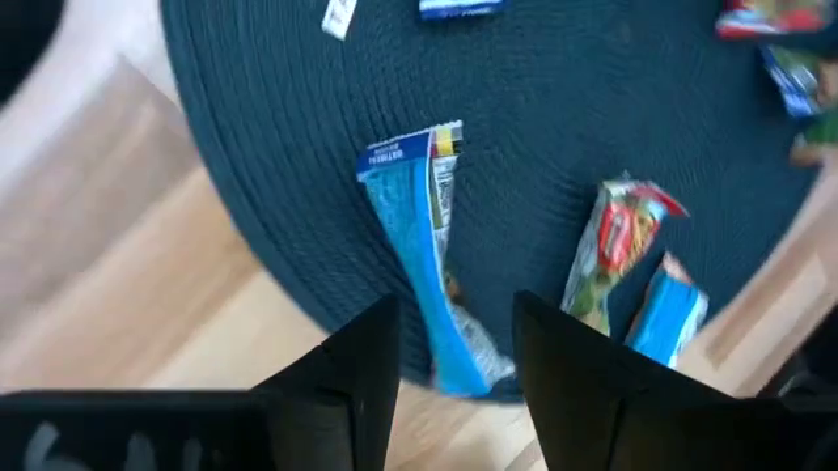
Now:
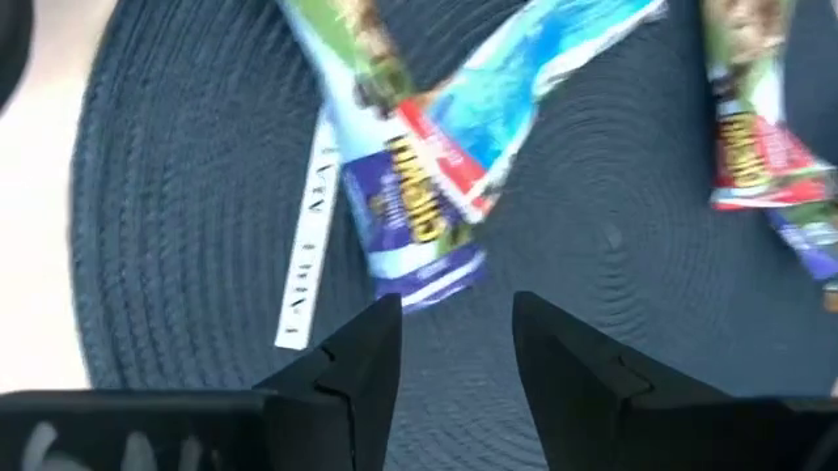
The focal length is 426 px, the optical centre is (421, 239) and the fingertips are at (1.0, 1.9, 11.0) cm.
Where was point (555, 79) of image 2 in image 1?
out of view
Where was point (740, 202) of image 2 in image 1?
[743, 24]
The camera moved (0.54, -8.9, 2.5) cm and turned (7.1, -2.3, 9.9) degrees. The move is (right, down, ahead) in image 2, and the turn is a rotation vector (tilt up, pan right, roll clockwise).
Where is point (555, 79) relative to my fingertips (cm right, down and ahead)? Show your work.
In image 1: out of view, so can't triangulate
Depth by eye ≈ 14.7 cm
Right of the camera = (x − centre x) × depth ÷ focal length = (555 − 421) × 14.7 ÷ 426 = 4.6 cm
Down from the camera = (y − centre y) × depth ÷ focal length = (79 − 239) × 14.7 ÷ 426 = -5.5 cm
From the fingertips = (right, down, depth) − fingertips = (4.6, -5.5, 14.7) − (1.0, 1.9, 11.0) = (3.6, -7.4, 3.7) cm
Between the fingers? no
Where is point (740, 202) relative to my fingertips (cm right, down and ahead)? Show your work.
In image 1: (743, 24)
Lens distortion: small
Without the rotation = (743, 24) rotated by (-7.1, 2.3, -9.9) degrees = (713, 31)
Shift in y = 31 − 202 = -171 px
Pixels from centre = 31 − 239 = -208 px
Depth = (focal length × move down − pixels from centre × move ahead) ÷ shift = (426 × (-8.9) − (-208) × 2.5) ÷ (-171) = (-3791.4 − (-520)) ÷ (-171) = -3271.4 ÷ (-171) = 19.1 cm
Right of the camera ≈ 14.5 cm
Down from the camera ≈ -1.7 cm
From the fingertips = (right, down, depth) − fingertips = (14.5, -1.7, 19.1) − (1.0, 1.9, 11.0) = (13.5, -3.6, 8.1) cm
Between the fingers? no
